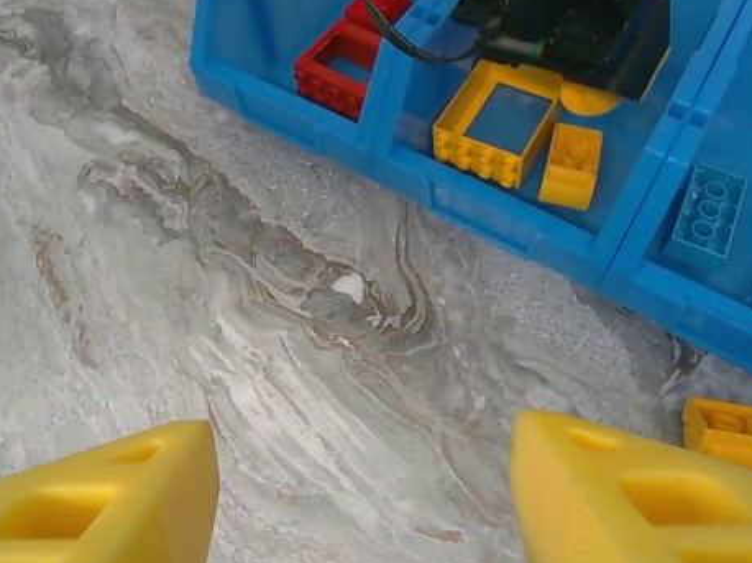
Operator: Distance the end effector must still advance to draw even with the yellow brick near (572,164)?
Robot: 313 millimeters from the fingertips.
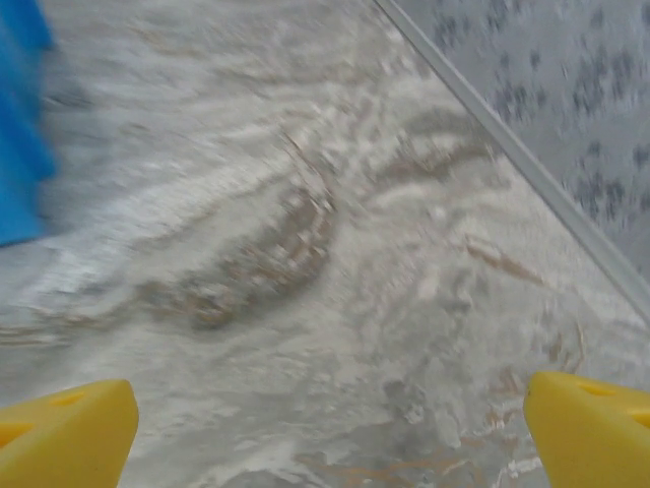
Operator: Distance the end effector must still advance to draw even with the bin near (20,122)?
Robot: 139 millimeters from the fingertips.
